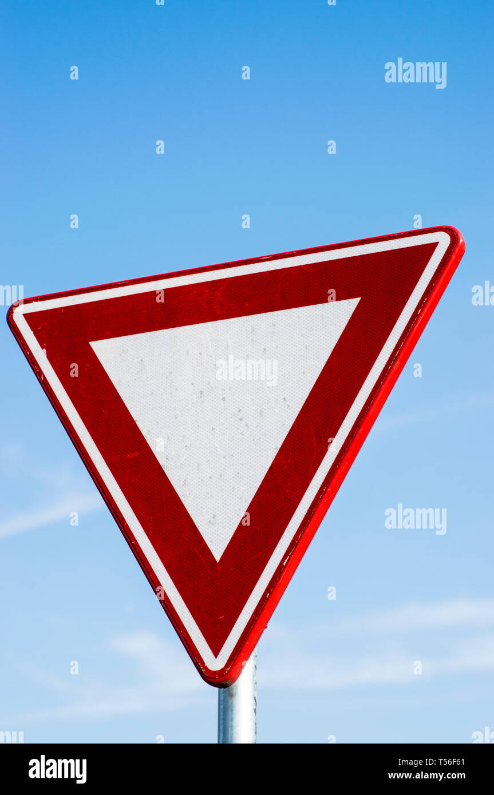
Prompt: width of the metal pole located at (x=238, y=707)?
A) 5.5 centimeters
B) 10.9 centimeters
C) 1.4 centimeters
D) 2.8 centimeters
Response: A

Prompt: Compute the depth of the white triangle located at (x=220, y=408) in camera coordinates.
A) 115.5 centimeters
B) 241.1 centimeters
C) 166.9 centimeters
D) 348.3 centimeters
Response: C

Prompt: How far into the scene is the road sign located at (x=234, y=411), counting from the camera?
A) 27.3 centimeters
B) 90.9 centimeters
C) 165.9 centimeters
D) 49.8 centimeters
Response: C

